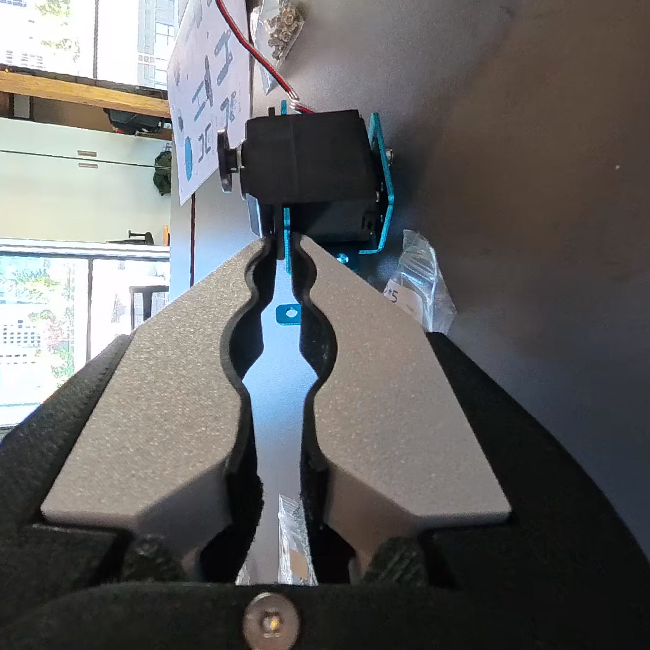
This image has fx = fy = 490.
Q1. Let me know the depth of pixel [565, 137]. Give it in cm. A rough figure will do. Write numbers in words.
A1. eleven centimetres

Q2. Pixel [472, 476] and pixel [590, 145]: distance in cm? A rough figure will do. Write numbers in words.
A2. seven centimetres

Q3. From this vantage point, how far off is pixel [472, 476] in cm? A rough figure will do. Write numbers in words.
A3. seven centimetres

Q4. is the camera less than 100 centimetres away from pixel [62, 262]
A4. nope

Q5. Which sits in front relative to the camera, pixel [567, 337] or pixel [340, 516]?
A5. pixel [340, 516]

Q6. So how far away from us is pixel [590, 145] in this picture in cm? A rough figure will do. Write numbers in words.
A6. ten centimetres

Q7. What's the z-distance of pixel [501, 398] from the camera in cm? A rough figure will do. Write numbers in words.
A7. nine centimetres

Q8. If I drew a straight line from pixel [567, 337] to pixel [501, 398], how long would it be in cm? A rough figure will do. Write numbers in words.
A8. four centimetres

